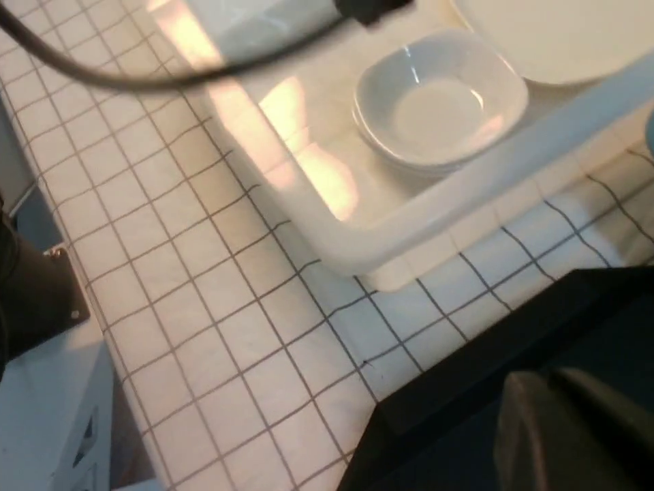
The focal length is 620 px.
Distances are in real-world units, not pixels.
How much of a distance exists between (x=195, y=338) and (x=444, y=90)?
291mm

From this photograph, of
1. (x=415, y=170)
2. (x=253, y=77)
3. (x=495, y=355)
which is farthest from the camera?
(x=253, y=77)

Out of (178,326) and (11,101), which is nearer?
(178,326)

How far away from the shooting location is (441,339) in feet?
1.498

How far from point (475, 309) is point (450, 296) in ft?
0.068

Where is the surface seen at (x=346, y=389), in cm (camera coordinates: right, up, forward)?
(1.4, -10.6, 45.3)

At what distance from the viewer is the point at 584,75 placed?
0.510 metres

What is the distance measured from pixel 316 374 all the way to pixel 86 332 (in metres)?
0.207

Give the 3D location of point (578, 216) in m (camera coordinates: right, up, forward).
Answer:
(0.193, 0.022, 0.480)

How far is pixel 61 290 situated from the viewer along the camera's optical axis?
52.5cm

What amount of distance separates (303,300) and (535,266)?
180 mm

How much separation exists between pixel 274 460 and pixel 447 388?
0.134 m

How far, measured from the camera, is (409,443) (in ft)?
1.362

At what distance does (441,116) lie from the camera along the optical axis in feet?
1.685

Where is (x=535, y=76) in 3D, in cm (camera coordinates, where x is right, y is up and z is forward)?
(17.1, 13.8, 51.4)

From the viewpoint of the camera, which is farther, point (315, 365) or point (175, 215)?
point (175, 215)

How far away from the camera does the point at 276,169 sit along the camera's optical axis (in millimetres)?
387

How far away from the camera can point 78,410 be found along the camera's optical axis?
496mm

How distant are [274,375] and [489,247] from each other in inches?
7.61

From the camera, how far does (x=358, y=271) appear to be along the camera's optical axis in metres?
0.350

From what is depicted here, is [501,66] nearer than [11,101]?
Yes

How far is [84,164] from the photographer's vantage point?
23.56 inches

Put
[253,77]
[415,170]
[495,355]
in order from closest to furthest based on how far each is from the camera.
[495,355] < [415,170] < [253,77]
